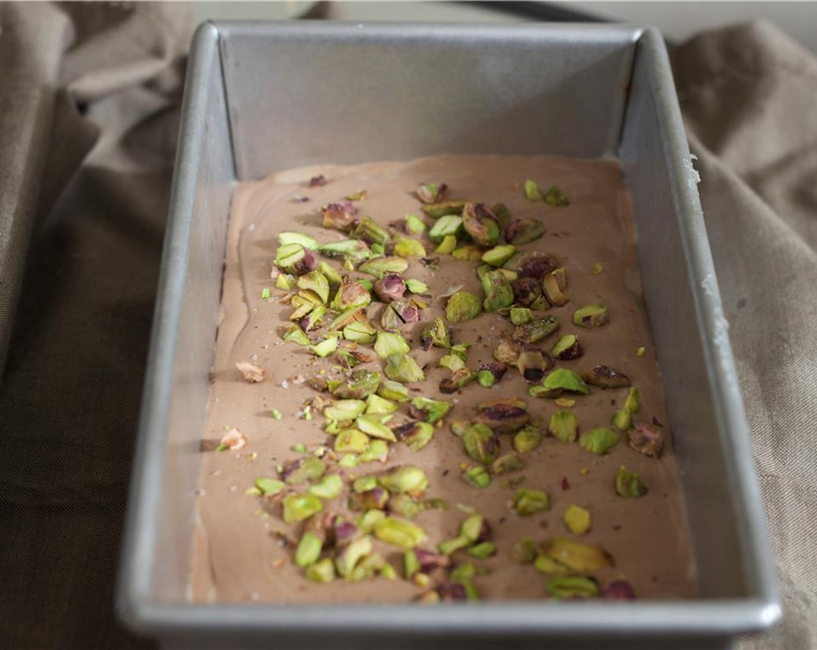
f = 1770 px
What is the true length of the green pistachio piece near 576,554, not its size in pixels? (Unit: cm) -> about 1.6 cm
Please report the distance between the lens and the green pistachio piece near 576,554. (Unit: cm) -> about 38.7 cm
